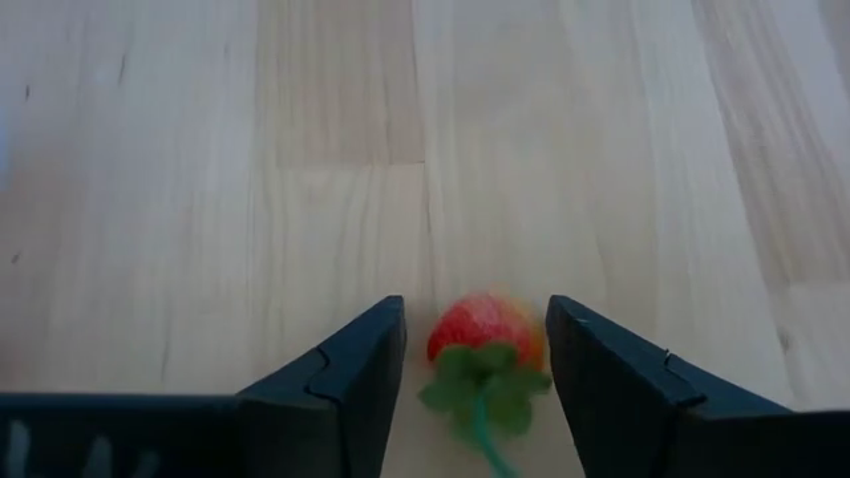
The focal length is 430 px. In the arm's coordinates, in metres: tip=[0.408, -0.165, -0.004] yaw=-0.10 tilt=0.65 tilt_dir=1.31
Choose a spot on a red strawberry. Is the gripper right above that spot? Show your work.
Red strawberry: at (485, 331)
Where the gripper would land: (468, 317)
Error right in the image ≈ 0.001 m
Error up in the image ≈ -0.005 m
Image right, in the arm's axes = (cos(yaw), sin(yaw)) = (cos(-0.10), sin(-0.10)) = (0.995, -0.100)
Image up, in the arm's axes = (-sin(yaw), cos(yaw)) = (0.100, 0.995)
Move = error right * image right + error up * image up = 0.001 * (0.995, -0.100) + (-0.005) * (0.100, 0.995) = (0.000, -0.005) m
Target = tip + move = (0.408, -0.165) + (0.000, -0.005) = (0.408, -0.170) m
Length of the move = sqrt(0.000^2 + (-0.005)^2) = 0.005 m
Lined up (within 0.02 m)? 0.005 < 0.02, so yes
